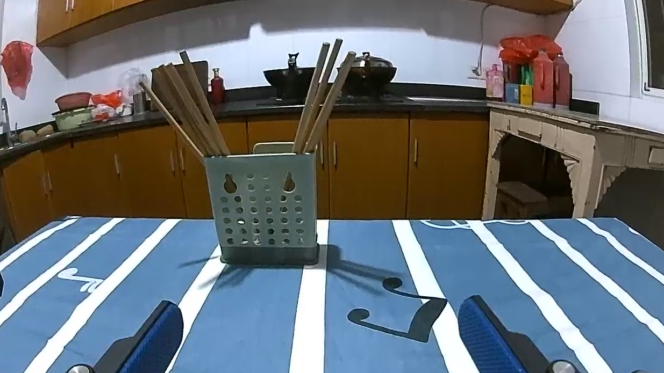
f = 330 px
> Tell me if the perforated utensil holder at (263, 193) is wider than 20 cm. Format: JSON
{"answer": false}
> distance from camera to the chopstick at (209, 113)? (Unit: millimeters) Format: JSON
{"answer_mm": 340}
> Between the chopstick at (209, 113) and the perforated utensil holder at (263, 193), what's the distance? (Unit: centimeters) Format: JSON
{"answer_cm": 11.2}
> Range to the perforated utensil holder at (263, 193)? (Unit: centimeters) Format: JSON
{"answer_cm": 38.5}
